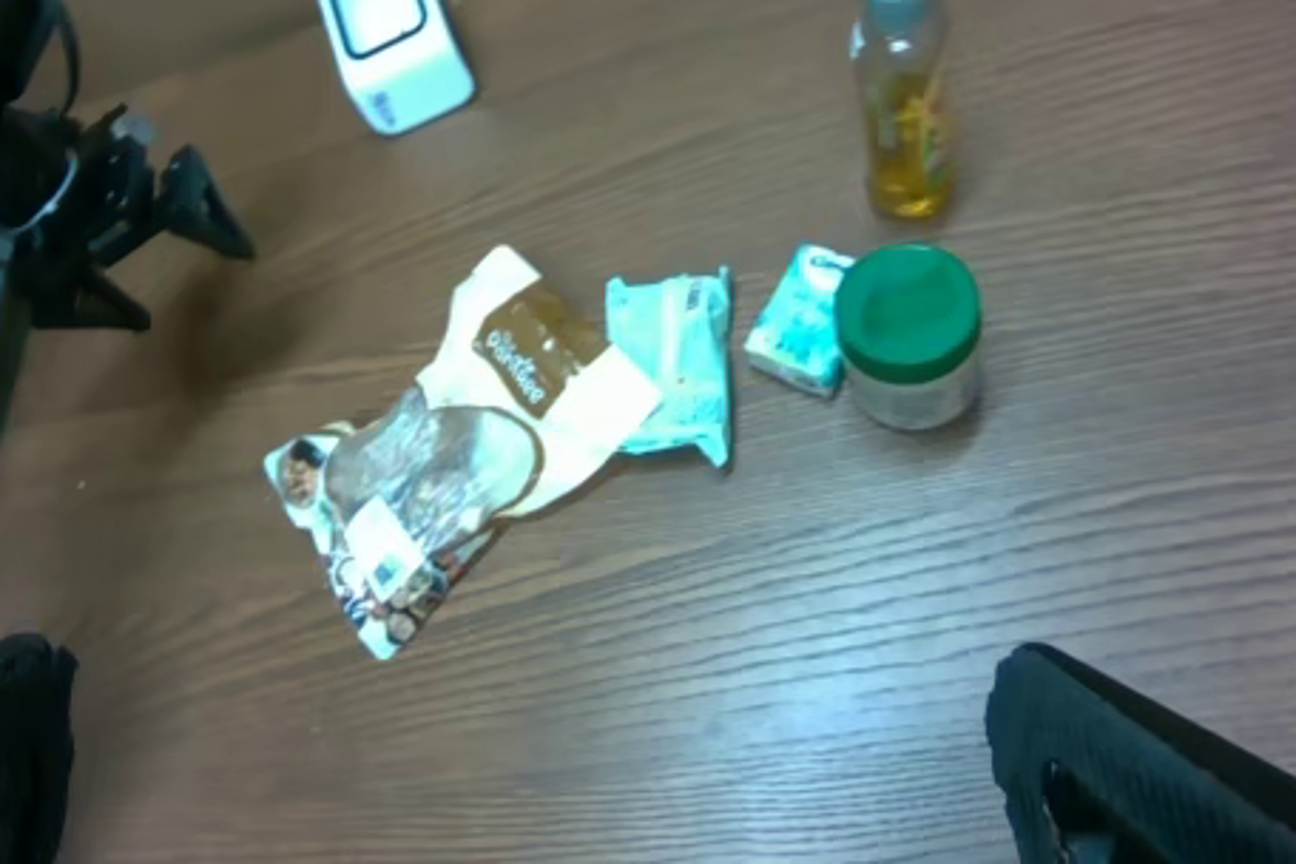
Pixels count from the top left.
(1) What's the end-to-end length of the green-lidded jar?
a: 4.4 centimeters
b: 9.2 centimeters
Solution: b: 9.2 centimeters
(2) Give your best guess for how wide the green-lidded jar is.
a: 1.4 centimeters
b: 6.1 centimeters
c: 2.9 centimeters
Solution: b: 6.1 centimeters
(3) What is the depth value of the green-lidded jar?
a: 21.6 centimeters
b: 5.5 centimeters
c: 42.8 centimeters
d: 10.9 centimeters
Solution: c: 42.8 centimeters
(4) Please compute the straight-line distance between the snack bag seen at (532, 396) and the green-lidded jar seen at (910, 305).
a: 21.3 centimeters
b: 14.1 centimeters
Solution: a: 21.3 centimeters
